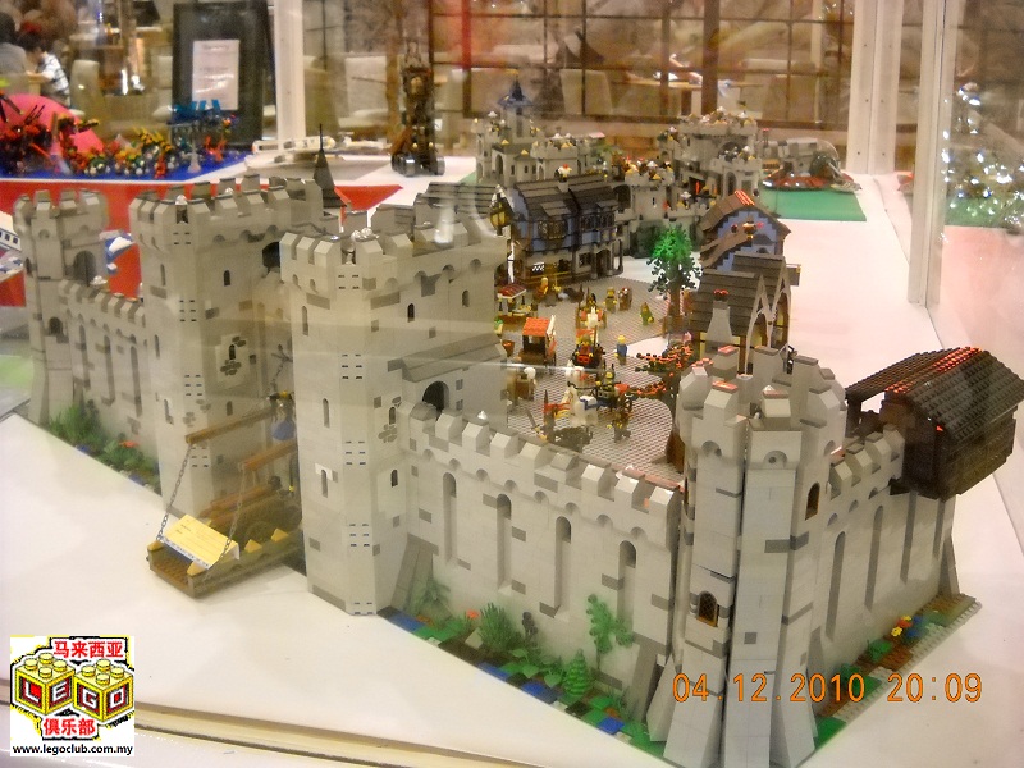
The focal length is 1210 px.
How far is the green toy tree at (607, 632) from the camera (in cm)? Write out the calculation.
Edge pixels: (588, 596), (602, 662)
Real span ≈ 5.2 cm
Span in pixels = sqrt((602 - 588)^2 + (662 - 596)^2) = 67 px
Distance = focal length * real span / span in pixels = 1210 * 5.2 / 67 = 93.9 cm
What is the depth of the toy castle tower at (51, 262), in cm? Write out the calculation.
Edge pixels: (46, 191), (65, 411)
Real span ≈ 28.3 cm
Span in pixels = sqrt((65 - 46)^2 + (411 - 191)^2) = 221 px
Distance = focal length * real span / span in pixels = 1210 * 28.3 / 221 = 154.9 cm
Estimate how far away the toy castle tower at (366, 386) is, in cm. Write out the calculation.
Edge pixels: (361, 230), (390, 605)
Real span ≈ 34.4 cm
Span in pixels = sqrt((390 - 361)^2 + (605 - 230)^2) = 376 px
Distance = focal length * real span / span in pixels = 1210 * 34.4 / 376 = 110.7 cm
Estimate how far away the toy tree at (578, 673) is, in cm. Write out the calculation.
Edge pixels: (578, 651), (578, 700)
Real span ≈ 3.8 cm
Span in pixels = 700 - 651 = 49 px
Distance = focal length * real span / span in pixels = 1210 * 3.8 / 49 = 93.8 cm
